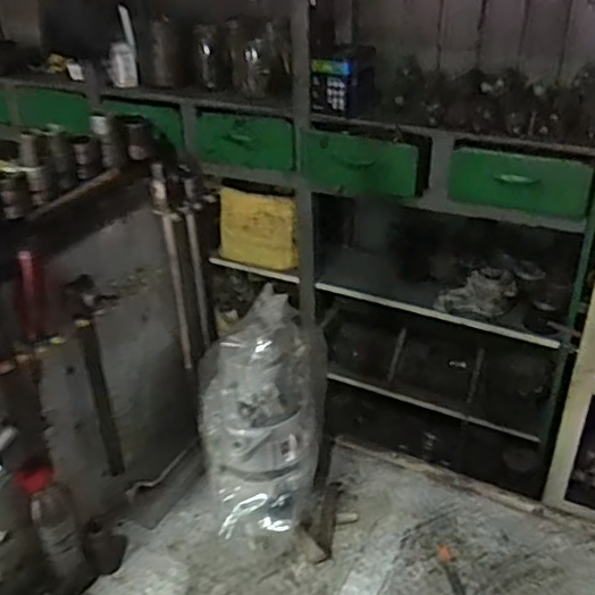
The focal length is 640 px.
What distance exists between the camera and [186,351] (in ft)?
2.67

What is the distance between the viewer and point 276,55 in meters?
1.55

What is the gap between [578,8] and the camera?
1.27 meters

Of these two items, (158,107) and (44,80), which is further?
(44,80)

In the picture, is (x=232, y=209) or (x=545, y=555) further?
(x=232, y=209)

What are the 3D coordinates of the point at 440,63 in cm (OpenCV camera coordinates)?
(32.6, -53.6, 145.5)

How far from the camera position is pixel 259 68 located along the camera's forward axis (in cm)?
146.2

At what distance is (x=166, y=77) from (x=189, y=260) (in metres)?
1.01

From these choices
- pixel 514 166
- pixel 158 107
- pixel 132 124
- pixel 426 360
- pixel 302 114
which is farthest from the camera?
pixel 426 360

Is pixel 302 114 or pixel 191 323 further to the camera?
pixel 302 114

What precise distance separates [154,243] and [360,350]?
3.562 ft

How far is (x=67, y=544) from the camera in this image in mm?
671

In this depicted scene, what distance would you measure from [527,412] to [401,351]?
1.110 feet

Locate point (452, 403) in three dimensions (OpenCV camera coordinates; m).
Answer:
(0.408, 0.280, 1.677)

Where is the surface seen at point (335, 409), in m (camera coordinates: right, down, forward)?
(0.113, 0.333, 1.896)

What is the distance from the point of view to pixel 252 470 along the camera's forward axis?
0.73 meters

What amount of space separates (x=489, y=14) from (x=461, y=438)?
1069 millimetres

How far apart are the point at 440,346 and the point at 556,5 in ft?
2.78

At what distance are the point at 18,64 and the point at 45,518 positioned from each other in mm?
1582

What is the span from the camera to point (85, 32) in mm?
1553

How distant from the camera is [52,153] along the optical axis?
1.917 feet

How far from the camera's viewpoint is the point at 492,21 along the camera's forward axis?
1.37 meters

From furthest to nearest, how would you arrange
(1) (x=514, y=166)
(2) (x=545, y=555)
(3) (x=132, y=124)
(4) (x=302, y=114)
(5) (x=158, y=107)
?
(5) (x=158, y=107), (4) (x=302, y=114), (1) (x=514, y=166), (2) (x=545, y=555), (3) (x=132, y=124)
